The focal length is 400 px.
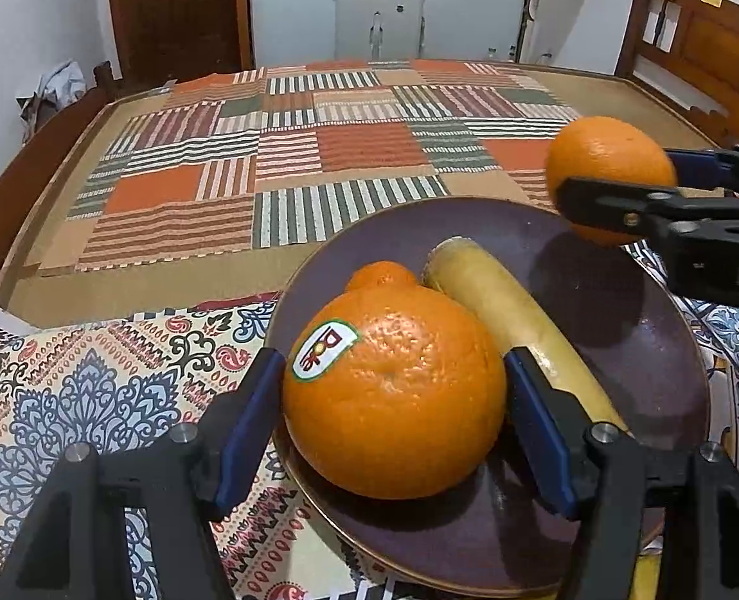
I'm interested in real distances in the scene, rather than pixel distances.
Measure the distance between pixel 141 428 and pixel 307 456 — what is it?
0.099 m

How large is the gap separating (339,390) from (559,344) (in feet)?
0.266

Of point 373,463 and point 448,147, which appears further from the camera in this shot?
point 448,147

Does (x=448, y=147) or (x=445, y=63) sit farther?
(x=445, y=63)

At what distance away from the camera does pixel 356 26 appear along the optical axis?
51.43 inches

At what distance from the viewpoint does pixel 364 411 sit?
90mm

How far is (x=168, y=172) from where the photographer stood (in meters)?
0.614

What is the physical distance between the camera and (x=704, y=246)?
72 mm

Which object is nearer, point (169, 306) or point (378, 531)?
point (378, 531)

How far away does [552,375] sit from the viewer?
0.120 m

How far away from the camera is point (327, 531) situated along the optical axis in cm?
12.7

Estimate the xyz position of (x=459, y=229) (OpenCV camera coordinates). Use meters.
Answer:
(0.048, -0.038, 0.205)

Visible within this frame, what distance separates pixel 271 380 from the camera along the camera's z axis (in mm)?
100

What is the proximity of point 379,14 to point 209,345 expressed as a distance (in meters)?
1.576

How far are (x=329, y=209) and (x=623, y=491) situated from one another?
1.734 feet

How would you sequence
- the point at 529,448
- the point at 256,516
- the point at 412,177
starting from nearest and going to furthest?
1. the point at 529,448
2. the point at 256,516
3. the point at 412,177

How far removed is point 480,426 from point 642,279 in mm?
146

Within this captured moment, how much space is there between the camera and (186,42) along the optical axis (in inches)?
74.25

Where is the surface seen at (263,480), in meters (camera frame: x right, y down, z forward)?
(-0.042, 0.071, 0.140)

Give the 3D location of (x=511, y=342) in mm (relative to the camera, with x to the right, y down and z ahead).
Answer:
(48, 15, 129)

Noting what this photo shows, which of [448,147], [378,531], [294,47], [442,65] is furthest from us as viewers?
[294,47]

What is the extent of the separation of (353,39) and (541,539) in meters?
1.691

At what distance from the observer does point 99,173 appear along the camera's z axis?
2.053ft
